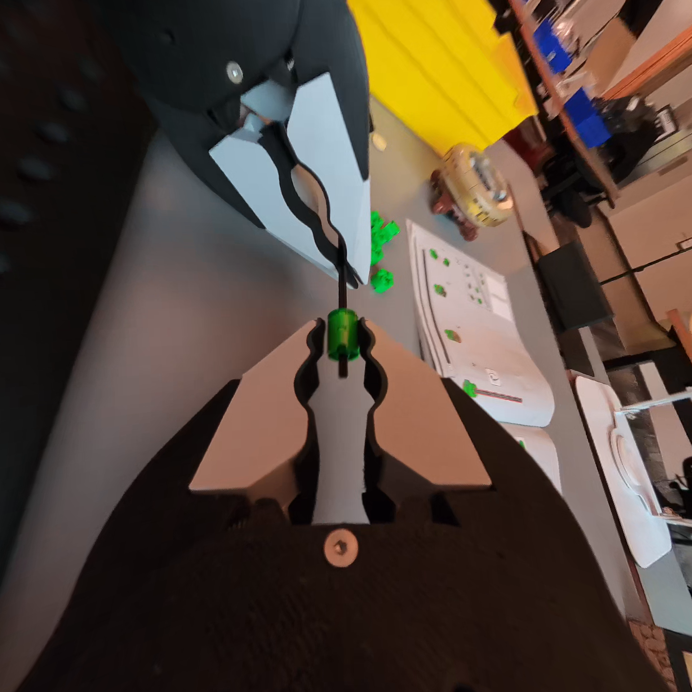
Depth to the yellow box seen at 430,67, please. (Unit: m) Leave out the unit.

0.312

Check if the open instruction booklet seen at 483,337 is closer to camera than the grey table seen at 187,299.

No

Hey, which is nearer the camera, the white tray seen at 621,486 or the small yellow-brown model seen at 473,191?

small yellow-brown model

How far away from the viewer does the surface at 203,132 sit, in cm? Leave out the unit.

12.7

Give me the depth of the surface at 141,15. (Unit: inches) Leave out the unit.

3.9

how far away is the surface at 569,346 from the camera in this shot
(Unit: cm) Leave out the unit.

44.6

